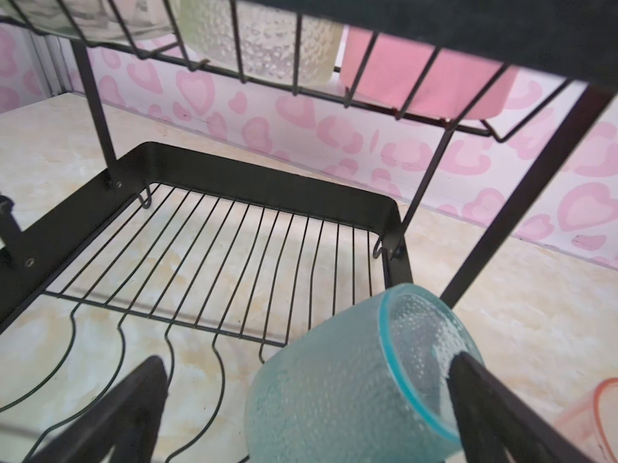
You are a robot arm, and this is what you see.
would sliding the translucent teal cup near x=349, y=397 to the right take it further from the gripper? yes
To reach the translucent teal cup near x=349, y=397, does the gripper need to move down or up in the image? down
